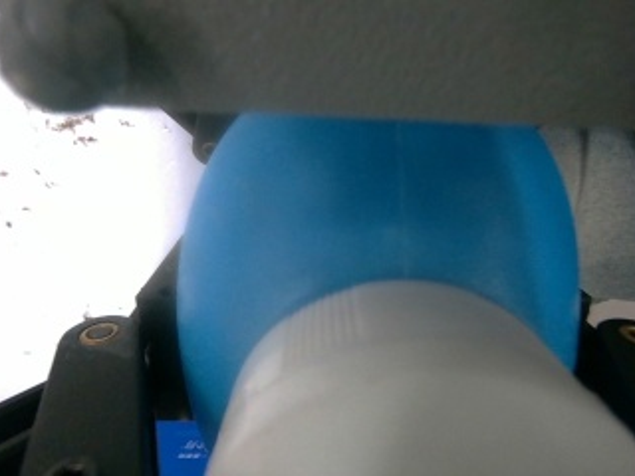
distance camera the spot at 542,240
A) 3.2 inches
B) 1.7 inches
A)

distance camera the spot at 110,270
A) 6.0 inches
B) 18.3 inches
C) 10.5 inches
C)

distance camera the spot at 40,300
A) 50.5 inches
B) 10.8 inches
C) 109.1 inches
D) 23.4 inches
B)

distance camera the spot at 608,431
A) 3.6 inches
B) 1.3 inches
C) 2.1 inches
C)

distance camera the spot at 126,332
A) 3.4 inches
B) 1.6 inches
A)

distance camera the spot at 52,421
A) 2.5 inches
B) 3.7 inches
A)

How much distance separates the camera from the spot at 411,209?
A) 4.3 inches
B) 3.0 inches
B)

